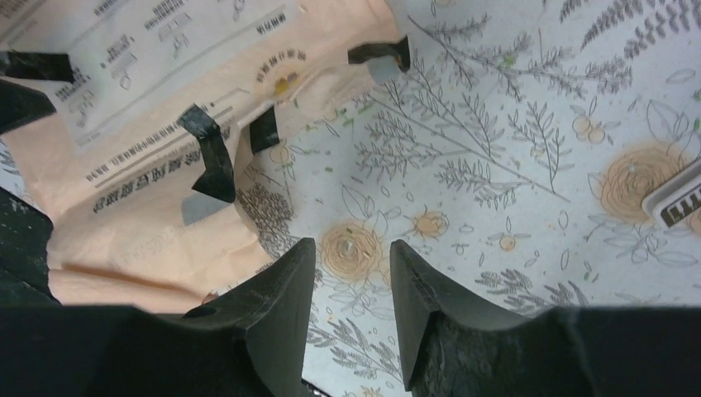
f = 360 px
<question>the depth at the spot at column 410, row 346 in centimeters? Use a full sentence.</question>
<answer>Looking through the camera, the spot at column 410, row 346 is about 9.4cm away.</answer>
<question>the depth at the spot at column 653, row 131 in centimeters? Use a full sentence.</question>
<answer>Looking through the camera, the spot at column 653, row 131 is about 18.9cm away.</answer>
<question>the depth at the spot at column 241, row 119 in centimeters? Use a full sentence.</question>
<answer>Looking through the camera, the spot at column 241, row 119 is about 22.3cm away.</answer>
<question>the depth at the spot at column 16, row 119 in centimeters? Use a full sentence.</question>
<answer>Looking through the camera, the spot at column 16, row 119 is about 18.8cm away.</answer>
<question>the depth at the spot at column 247, row 251 in centimeters? Use a full sentence.</question>
<answer>Looking through the camera, the spot at column 247, row 251 is about 20.3cm away.</answer>
<question>the depth at the spot at column 478, row 158 in centimeters? Use a full sentence.</question>
<answer>Looking through the camera, the spot at column 478, row 158 is about 20.8cm away.</answer>
<question>distance camera the spot at column 360, row 161
Report lengths in centimeters. Use a full sentence.</question>
<answer>The range from the camera to the spot at column 360, row 161 is 22.0cm.</answer>
<question>how far apart the spot at column 247, row 251 and the spot at column 16, row 119
Report lengths in centimeters. Use a full sentence.</question>
<answer>The straight-line distance between the spot at column 247, row 251 and the spot at column 16, row 119 is 14.0cm.</answer>
